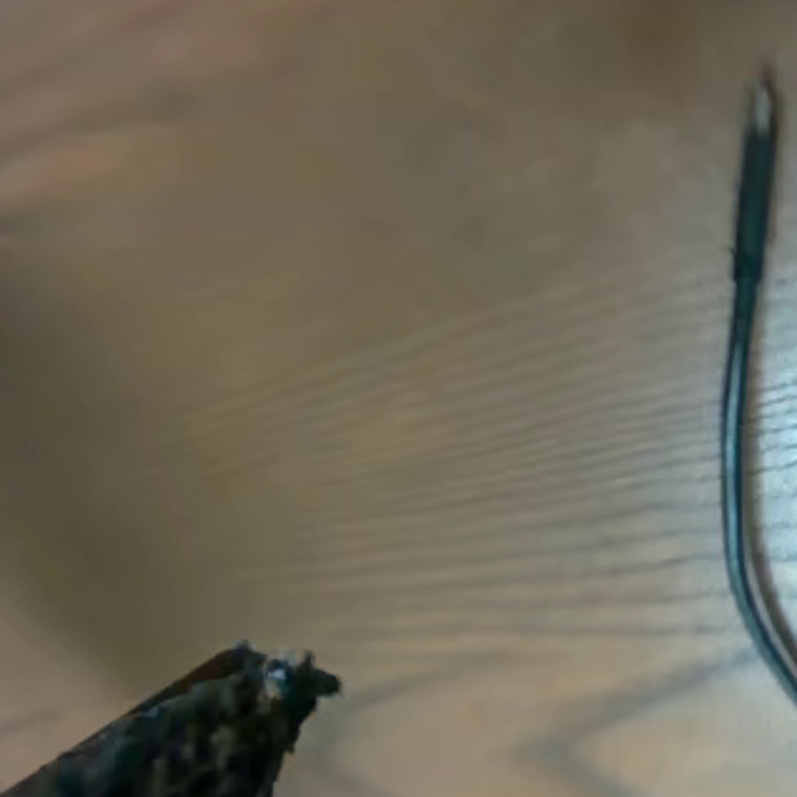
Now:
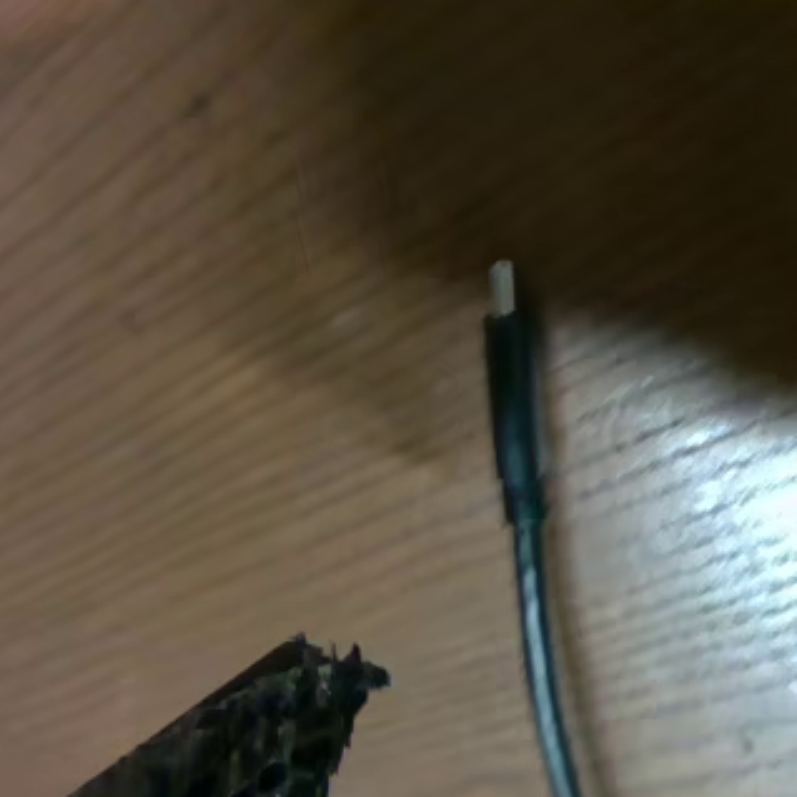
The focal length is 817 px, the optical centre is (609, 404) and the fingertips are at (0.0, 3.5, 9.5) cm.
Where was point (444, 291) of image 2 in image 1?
[715, 110]
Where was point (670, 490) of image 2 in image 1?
out of view
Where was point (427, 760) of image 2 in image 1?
[618, 484]
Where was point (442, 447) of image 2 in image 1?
[686, 238]
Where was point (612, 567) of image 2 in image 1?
[791, 341]
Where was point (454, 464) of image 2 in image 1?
[692, 249]
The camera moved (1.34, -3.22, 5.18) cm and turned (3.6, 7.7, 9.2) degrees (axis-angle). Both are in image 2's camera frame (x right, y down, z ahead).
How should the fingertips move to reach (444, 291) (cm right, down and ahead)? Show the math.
Match in image 1: (715, 110)
Lens distortion: small
Corrected for the turn = (715, 110) rotated by (-3.6, -7.7, -9.2) degrees = (561, 164)
Parallax in y = 164 - 291 = -127 px
Pixels from centre = 164 - 404 = -240 px
Depth = (focal length * move down - pixels from centre * move ahead) / parallax = (817 * (-3.22) - (-240) * 5.18) / (-127) = (-2630.74 - (-1243.2)) / (-127) = -1387.54 / (-127) = 10.9 cm
Right of the camera = (x - centre x) * depth / focal length = (444 - 609) * 10.9 / 817 = -2.2 cm
Down from the camera = (y - centre y) * depth / focal length = (291 - 404) * 10.9 / 817 = -1.5 cm
From the fingertips = (right, down, depth) - fingertips = (-2.2, -1.5, 10.9) - (0.0, 3.5, 9.5) = (-2.2, -5.0, 1.4) cm
If I closed now, would that point be between the fingertips? no
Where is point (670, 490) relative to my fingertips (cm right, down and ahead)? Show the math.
Match in image 1: out of view, so can't triangulate
Depth by eye: about 12.1 cm
Right of the camera = (x - centre x) * depth / focal length = (670 - 609) * 12.1 / 817 = 0.9 cm
Down from the camera = (y - centre y) * depth / focal length = (490 - 404) * 12.1 / 817 = 1.3 cm
From the fingertips = (right, down, depth) - fingertips = (0.9, 1.3, 12.1) - (0.0, 3.5, 9.5) = (0.9, -2.2, 2.6) cm
If I closed now, would that point be between the fingertips? no
